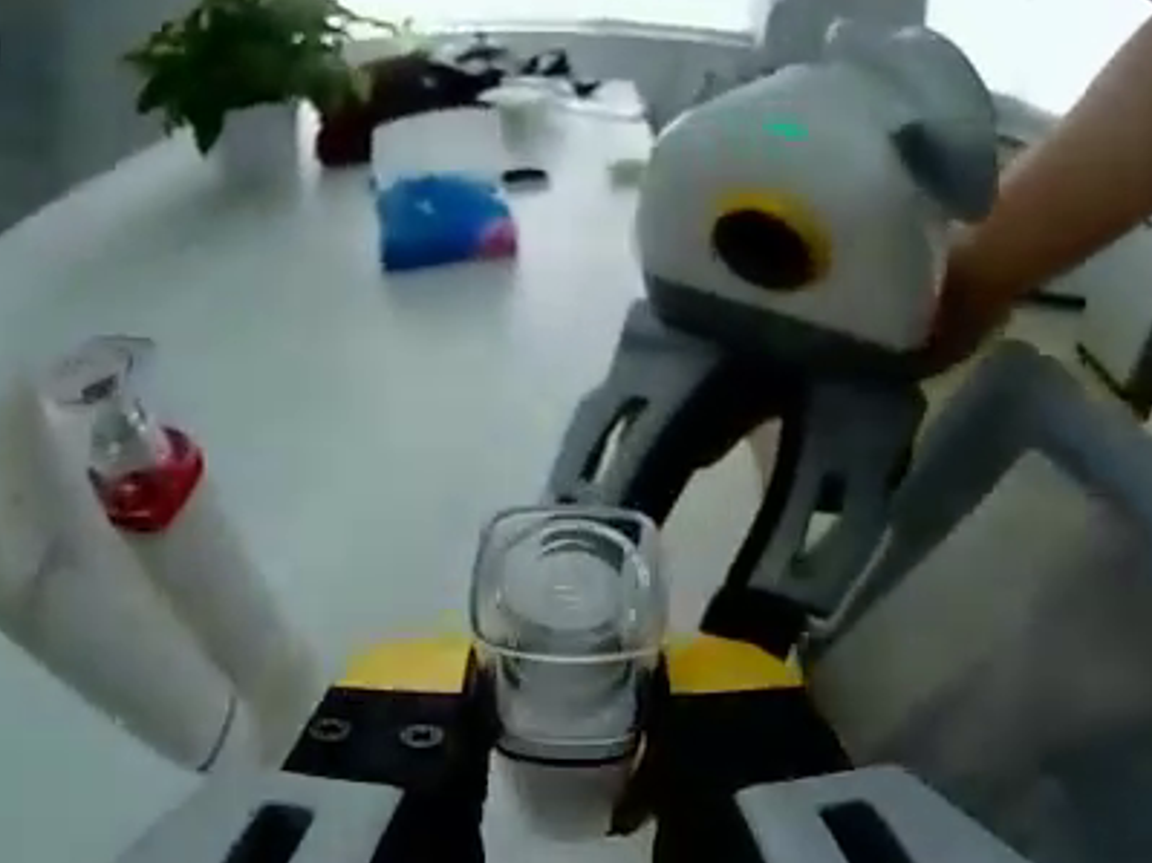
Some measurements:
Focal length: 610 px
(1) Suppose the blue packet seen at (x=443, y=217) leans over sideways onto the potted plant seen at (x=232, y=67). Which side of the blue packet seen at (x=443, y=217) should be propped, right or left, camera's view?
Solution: Left.
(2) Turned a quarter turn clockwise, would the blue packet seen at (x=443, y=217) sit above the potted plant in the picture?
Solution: No.
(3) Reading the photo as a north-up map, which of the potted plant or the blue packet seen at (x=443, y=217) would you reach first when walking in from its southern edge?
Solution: The blue packet.
